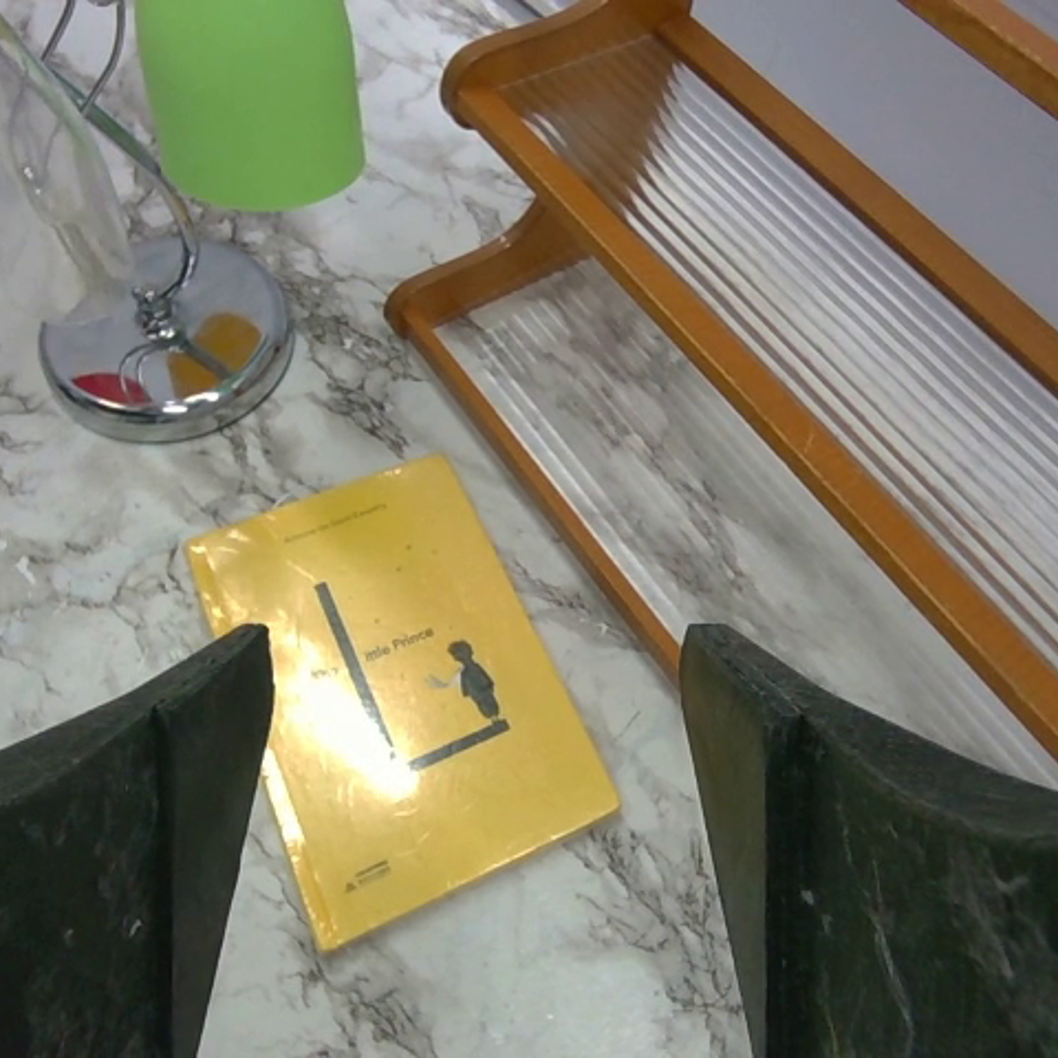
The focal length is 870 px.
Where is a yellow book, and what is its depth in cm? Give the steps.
Location: (433, 754)
Opposite edges: (297, 504), (473, 879)
Size in the image = √((473 - 297)² + (879 - 504)²) = 414 px
Real size ≈ 21.2 cm
Distance from the camera = focal length × real size / size in the image = 870 × 21.2 / 414 = 44.6 cm
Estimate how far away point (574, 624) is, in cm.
46.2
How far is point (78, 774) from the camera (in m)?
0.084
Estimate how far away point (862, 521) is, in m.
0.316
